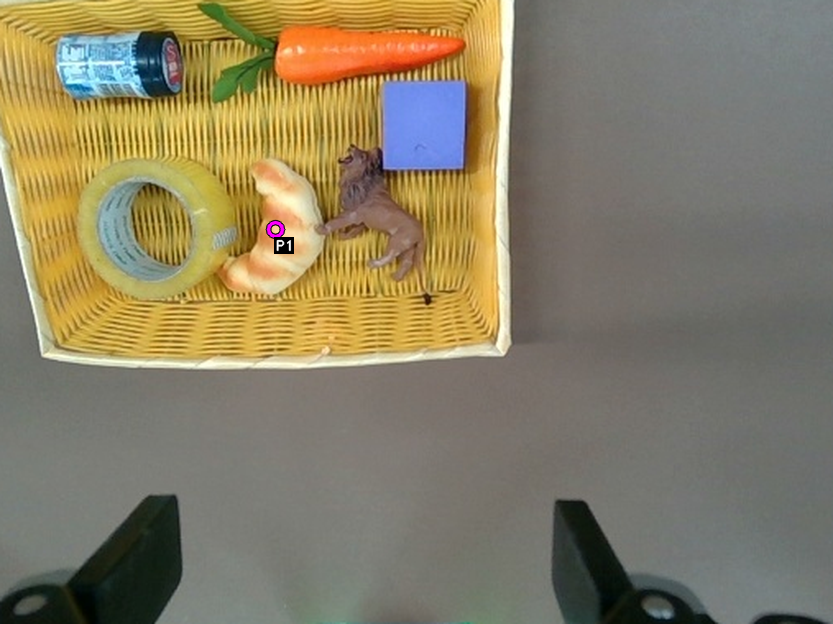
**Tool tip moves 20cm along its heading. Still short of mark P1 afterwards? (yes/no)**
yes

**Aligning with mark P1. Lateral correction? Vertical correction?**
9.9cm left; 6.2cm up

